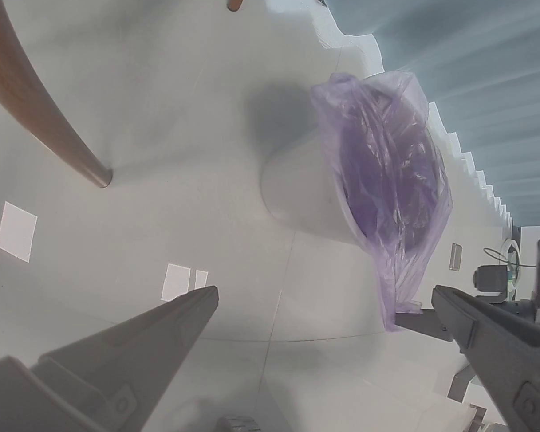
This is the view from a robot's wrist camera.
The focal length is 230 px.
Camera-to-pixel <301, 166> range, in mm? Format: JSON
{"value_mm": 284}

Camera-to-pixel <327, 338> range, in mm? Format: JSON
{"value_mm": 501}

Camera-to-pixel <328, 387> range, in mm? Format: JSON
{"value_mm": 500}

Camera-to-pixel <140, 246> range, in mm? Format: JSON
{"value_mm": 355}

Camera-to-pixel <260, 226> range, in mm? Format: JSON
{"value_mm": 440}

Camera-to-pixel <522, 275> range, in mm? Format: JSON
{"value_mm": 1223}

what is distance of pixel <194, 121> to the camera
Answer in mm. Format: JSON
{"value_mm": 385}

how far is it pixel <260, 226> to pixel <301, 166>
Answer in mm. Format: JSON
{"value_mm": 184}

